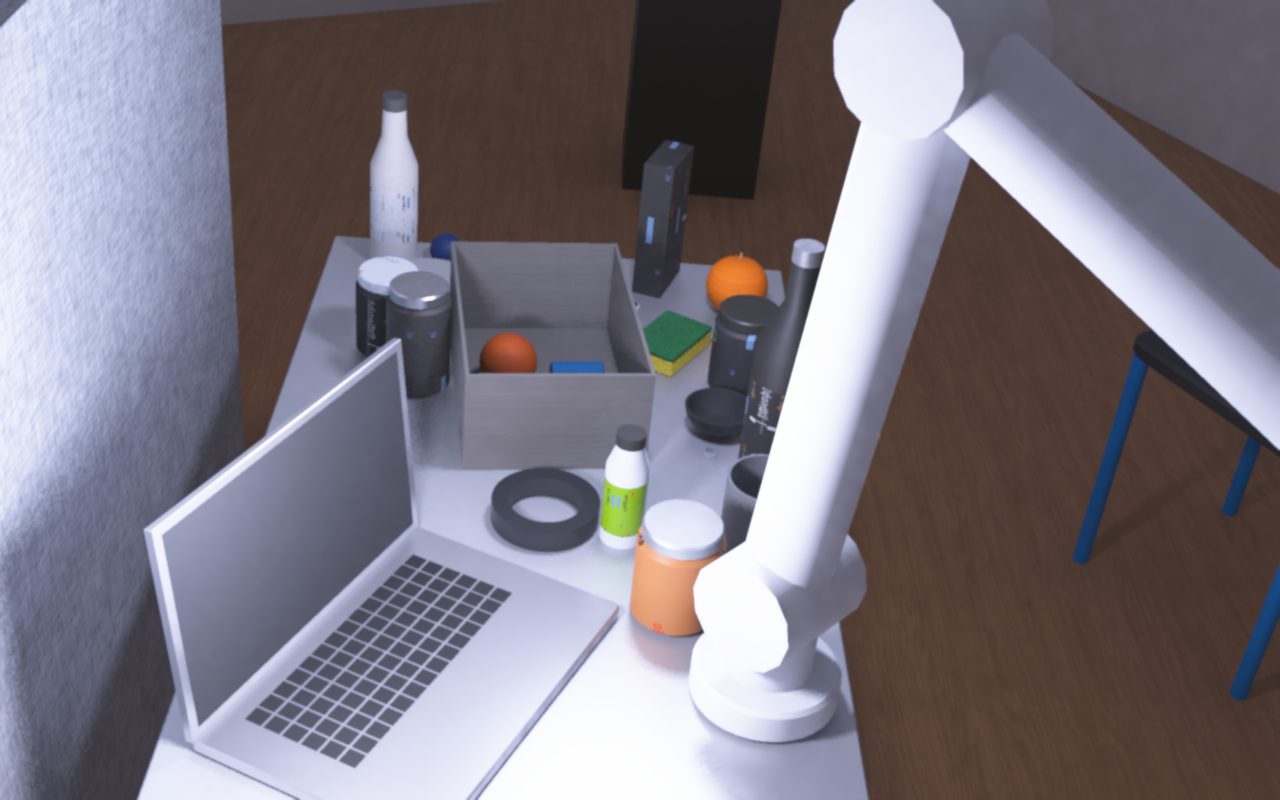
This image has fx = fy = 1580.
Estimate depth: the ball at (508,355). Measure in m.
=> 1.79
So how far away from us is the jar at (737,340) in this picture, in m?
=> 1.81
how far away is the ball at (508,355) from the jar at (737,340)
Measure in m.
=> 0.26
